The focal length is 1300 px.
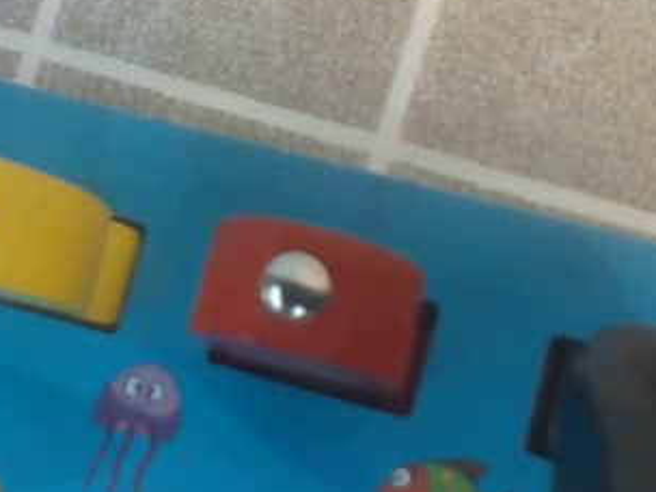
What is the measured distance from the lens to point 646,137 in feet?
0.53

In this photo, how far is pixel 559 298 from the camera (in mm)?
154

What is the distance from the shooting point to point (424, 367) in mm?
153

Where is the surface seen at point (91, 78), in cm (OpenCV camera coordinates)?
(-3.1, -2.2, 16.8)

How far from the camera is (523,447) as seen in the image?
5.96 inches

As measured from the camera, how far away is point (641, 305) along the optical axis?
0.502ft

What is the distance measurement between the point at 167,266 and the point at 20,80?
0.03m

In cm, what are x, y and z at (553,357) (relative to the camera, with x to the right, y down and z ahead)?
(2.6, 1.3, 15.3)

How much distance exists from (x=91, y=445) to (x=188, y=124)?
4.3 cm

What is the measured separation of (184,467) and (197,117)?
45 millimetres

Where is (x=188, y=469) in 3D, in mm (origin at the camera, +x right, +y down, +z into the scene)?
(-16, 26, 153)

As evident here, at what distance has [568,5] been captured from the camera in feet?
0.54

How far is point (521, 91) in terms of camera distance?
6.46 inches

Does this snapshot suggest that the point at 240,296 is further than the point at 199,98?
No

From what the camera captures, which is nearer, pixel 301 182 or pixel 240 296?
pixel 240 296

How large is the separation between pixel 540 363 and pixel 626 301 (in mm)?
12

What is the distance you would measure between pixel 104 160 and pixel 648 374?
0.07 m

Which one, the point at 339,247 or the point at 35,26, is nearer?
the point at 339,247

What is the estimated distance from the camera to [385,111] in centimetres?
16.5

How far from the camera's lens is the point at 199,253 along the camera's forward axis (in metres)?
0.16
